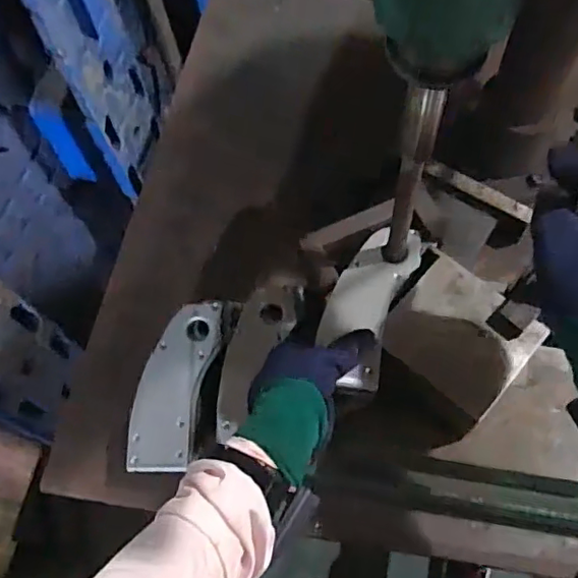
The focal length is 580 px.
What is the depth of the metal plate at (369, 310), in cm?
54.8
